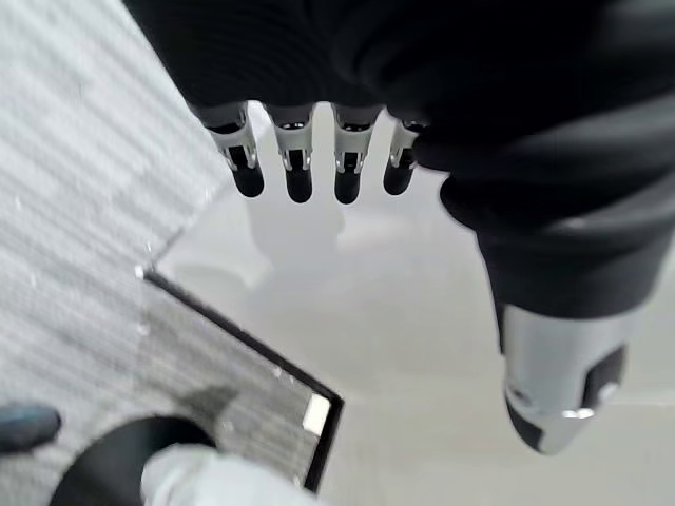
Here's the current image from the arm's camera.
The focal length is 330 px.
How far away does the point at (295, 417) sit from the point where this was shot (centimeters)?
~83.2 centimeters
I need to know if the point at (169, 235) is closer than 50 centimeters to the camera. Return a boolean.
false
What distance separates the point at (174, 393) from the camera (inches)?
~28.1 inches
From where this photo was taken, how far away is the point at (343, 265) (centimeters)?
~55.2 centimeters
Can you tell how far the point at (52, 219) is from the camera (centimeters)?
~63.6 centimeters
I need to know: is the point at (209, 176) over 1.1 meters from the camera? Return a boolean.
false
